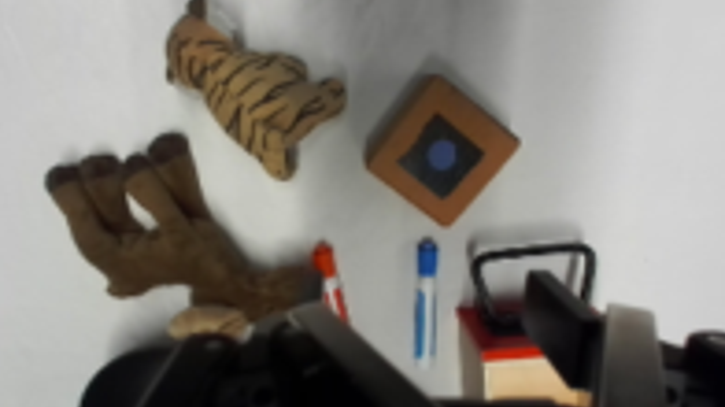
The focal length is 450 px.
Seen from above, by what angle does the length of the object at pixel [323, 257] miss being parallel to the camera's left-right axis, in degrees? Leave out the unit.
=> 76
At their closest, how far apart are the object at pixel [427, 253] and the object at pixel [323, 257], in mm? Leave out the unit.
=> 65
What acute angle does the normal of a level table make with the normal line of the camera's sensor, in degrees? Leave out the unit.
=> 13
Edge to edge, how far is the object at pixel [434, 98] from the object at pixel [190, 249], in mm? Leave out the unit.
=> 99
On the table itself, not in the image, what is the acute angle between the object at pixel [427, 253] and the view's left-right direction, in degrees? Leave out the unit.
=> 88
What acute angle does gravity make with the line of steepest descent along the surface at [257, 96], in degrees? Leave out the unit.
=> 64
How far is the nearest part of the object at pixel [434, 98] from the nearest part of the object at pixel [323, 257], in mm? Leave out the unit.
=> 82
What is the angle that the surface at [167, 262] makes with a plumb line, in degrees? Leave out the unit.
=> 86
